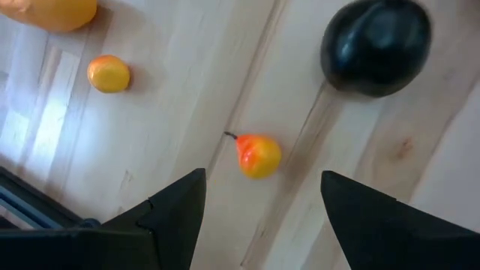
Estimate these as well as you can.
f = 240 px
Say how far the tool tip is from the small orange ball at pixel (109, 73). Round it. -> 7 inches
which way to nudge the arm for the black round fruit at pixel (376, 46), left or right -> right
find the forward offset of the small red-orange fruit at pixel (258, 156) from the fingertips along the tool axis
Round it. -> 2 inches
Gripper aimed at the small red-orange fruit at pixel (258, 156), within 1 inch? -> yes
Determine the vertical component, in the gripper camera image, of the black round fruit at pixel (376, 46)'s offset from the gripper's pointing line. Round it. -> up by 2 inches
